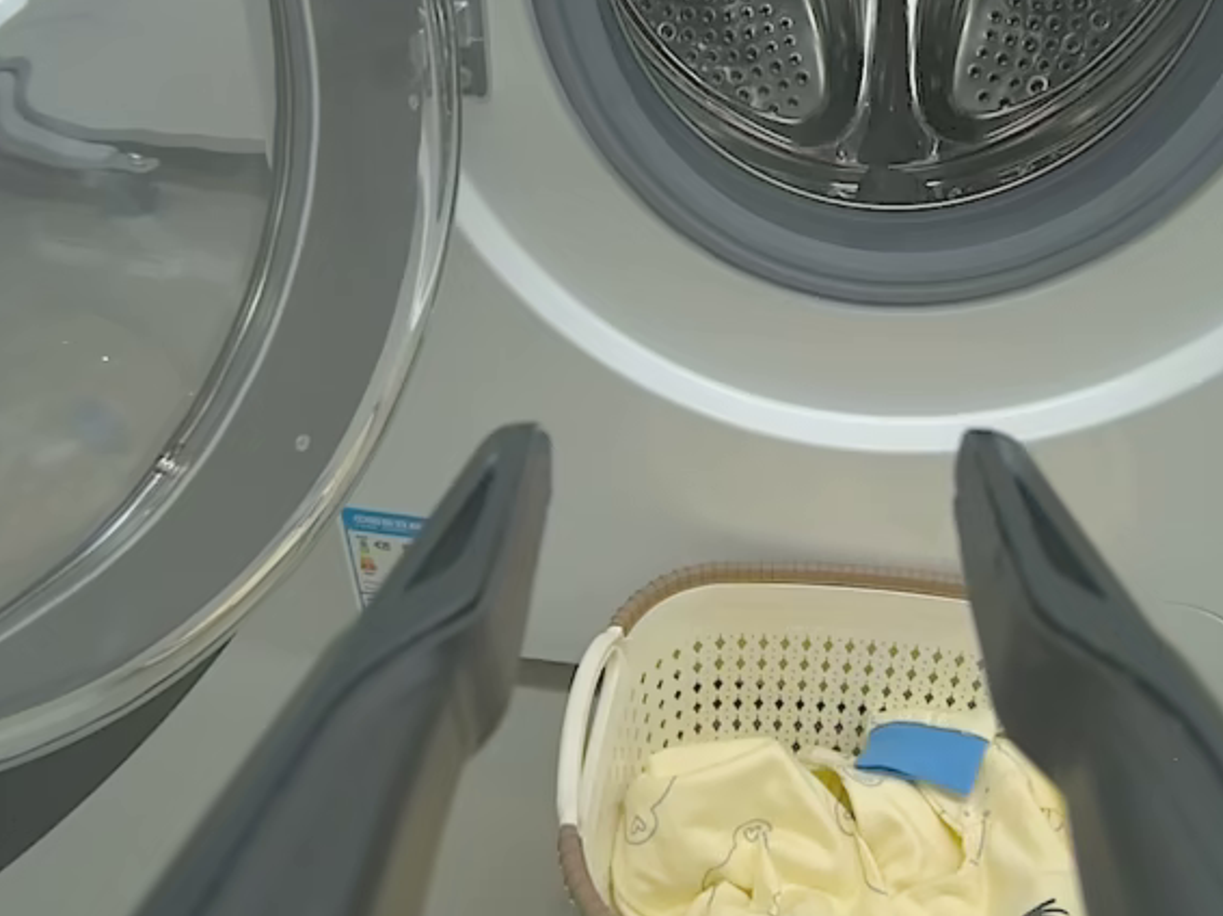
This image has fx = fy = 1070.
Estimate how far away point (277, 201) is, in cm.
34.7
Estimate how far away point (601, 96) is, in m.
0.466
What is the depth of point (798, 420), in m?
0.543
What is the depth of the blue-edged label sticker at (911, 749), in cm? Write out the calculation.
Real span ≈ 6.0 cm
Edge pixels: (867, 737), (980, 768)
Span in the image = √((980 - 867)² + (768 - 737)²) = 117 px
Distance from the camera = focal length × real span / span in the image = 1070 × 6.0 / 117 = 54.9 cm
